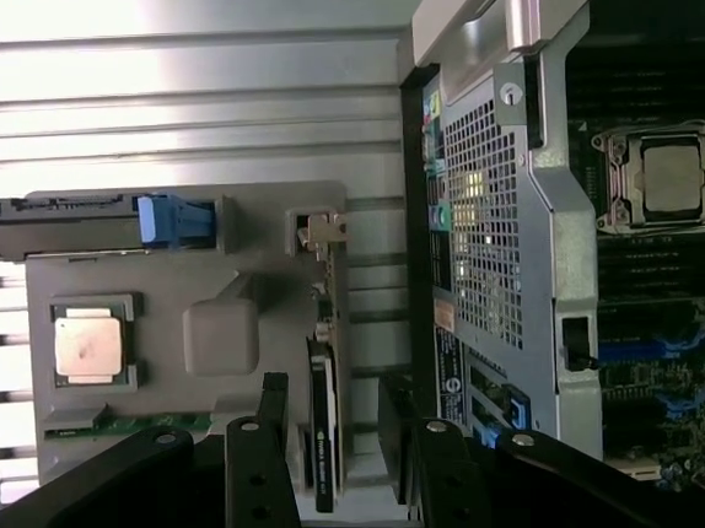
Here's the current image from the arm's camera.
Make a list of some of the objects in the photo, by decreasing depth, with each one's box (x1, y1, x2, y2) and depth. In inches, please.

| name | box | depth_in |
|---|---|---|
| green ram module | [45, 414, 211, 438] | 12.4 |
| cpu processor | [50, 293, 140, 390] | 12.3 |
| metal bracket | [297, 214, 348, 262] | 8.4 |

